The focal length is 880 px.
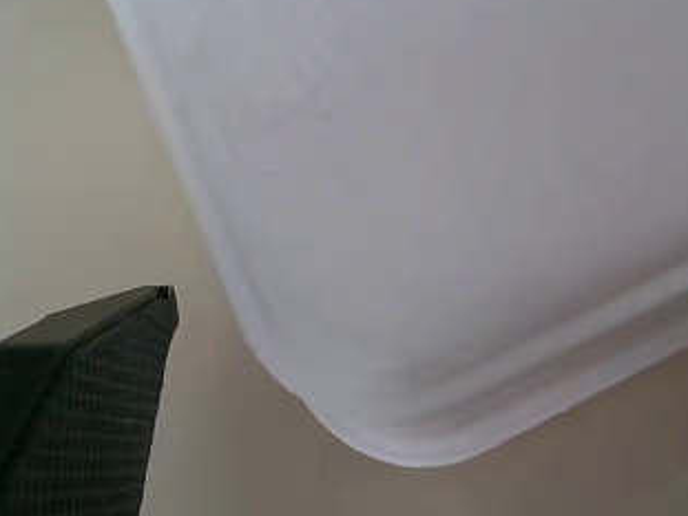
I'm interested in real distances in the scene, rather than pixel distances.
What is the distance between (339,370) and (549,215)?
0.026 m

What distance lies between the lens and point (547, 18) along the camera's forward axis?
9.6 cm

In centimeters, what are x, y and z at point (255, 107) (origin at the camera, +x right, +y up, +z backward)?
(-0.9, 1.6, -9.3)

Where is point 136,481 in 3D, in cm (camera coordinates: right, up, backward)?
(-2.1, -2.3, -9.0)

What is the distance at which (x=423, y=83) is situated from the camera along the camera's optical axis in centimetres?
9.7

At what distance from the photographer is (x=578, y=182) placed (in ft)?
0.280

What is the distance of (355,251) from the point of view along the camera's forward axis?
0.090 meters

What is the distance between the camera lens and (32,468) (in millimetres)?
66

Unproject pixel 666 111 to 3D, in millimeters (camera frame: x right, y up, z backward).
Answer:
(33, 15, -87)

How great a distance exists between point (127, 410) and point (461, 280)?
3.5 cm

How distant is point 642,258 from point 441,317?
0.020 m

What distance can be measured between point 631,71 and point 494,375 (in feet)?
0.115

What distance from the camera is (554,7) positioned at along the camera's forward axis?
0.096 meters

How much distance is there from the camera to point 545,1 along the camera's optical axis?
97mm

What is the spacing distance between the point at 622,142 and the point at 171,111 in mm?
49

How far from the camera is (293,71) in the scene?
9.6 centimetres

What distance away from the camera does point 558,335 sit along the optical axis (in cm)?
8.4
